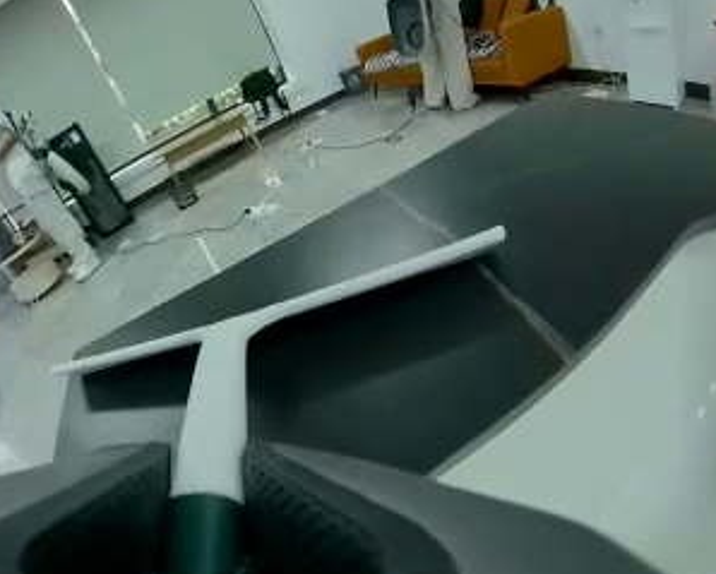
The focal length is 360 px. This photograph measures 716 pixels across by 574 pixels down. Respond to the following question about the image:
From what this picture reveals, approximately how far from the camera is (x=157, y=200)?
329.9cm

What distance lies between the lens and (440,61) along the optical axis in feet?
8.605

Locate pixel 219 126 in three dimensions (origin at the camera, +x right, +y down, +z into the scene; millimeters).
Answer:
(-1188, -1515, 3018)

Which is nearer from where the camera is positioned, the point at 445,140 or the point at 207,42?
the point at 445,140

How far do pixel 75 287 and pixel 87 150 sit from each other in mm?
1348

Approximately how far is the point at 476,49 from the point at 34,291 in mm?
3996

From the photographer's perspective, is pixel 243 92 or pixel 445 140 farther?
pixel 243 92

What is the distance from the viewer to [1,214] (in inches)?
100.72

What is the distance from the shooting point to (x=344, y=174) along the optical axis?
2414 mm

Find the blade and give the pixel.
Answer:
(277, 306)

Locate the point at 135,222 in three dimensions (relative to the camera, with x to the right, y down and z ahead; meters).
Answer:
(-2.068, -0.631, 2.968)

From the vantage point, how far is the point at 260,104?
377.7cm

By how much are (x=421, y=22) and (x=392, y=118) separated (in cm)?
86.6

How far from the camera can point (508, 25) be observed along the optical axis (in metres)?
2.178

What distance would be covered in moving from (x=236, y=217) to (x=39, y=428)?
1.769 metres

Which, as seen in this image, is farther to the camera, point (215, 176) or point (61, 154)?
point (215, 176)

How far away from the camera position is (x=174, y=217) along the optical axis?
2.735 meters

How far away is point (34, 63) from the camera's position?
7.507 feet
